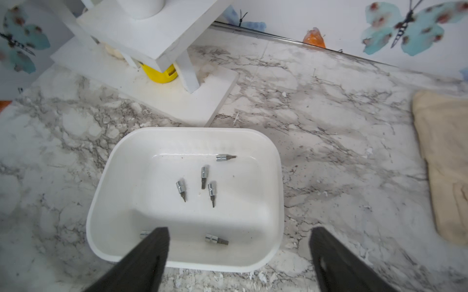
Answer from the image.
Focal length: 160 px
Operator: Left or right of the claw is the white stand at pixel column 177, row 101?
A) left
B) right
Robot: A) left
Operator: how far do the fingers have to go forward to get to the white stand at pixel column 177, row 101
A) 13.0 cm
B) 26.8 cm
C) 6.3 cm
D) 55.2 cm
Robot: B) 26.8 cm
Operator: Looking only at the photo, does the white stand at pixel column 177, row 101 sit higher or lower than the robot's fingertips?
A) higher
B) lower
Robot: A) higher
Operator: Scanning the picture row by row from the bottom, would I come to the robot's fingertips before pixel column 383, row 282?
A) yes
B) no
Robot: B) no
